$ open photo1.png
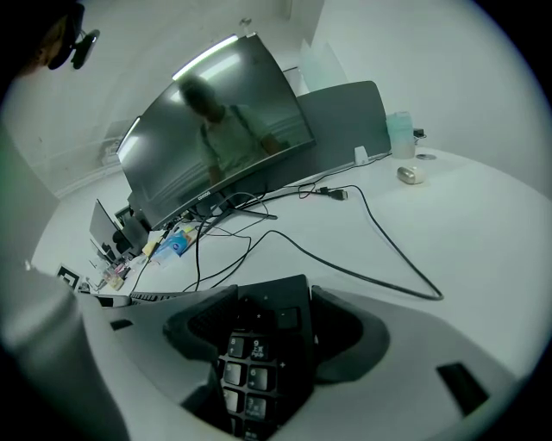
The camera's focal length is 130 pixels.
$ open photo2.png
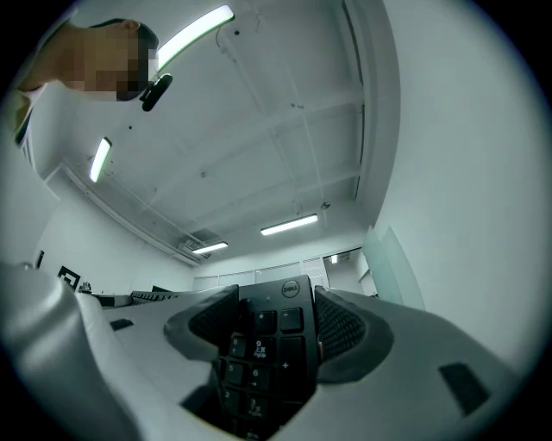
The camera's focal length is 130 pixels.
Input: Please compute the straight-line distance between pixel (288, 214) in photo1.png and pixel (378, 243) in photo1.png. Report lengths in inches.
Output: About 7.1 inches
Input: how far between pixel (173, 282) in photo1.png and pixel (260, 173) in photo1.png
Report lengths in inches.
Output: About 15.1 inches
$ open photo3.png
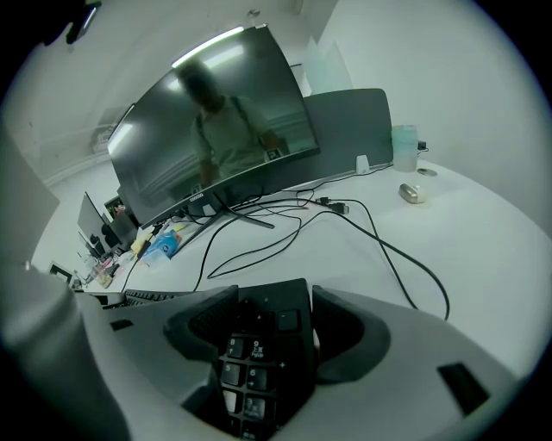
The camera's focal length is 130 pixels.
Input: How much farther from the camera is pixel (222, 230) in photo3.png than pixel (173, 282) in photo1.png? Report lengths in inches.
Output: 3.9 inches
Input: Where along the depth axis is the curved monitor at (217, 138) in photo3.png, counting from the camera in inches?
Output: About 9.2 inches
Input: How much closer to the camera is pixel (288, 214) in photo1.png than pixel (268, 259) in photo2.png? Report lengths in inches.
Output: 113.1 inches
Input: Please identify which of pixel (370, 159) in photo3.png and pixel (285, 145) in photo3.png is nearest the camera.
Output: Pixel (285, 145) in photo3.png
